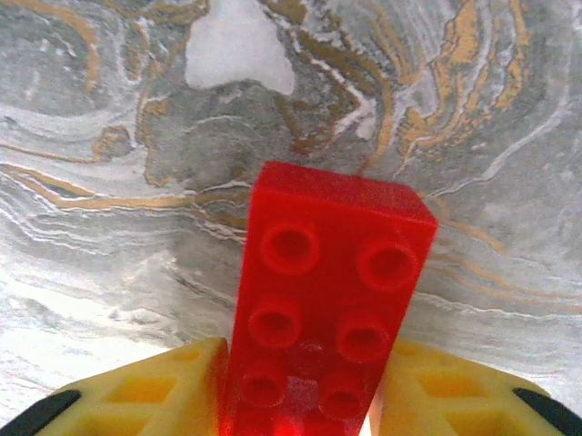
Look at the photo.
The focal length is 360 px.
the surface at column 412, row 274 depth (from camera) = 6.1 cm.
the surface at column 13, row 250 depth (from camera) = 8.8 cm.
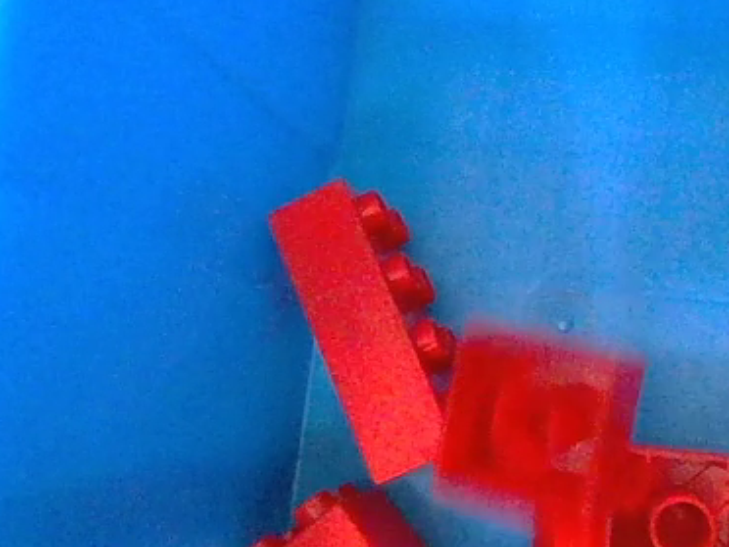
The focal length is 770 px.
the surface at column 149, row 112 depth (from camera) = 13.1 cm.
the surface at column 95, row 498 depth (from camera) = 12.4 cm.
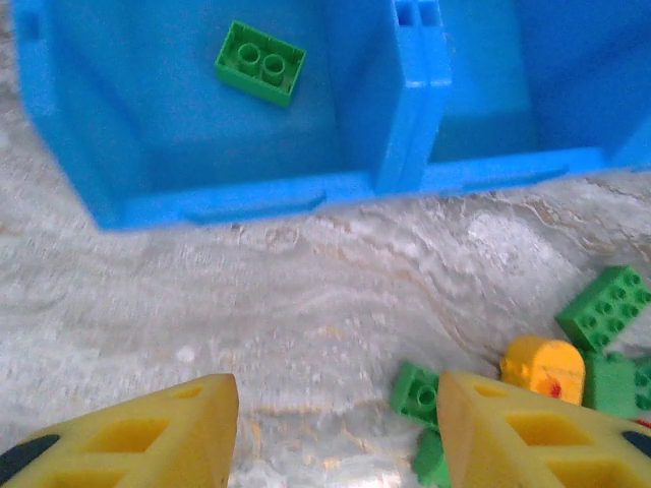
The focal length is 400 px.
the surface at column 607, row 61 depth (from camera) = 23.9 cm.
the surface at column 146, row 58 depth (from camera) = 25.1 cm.
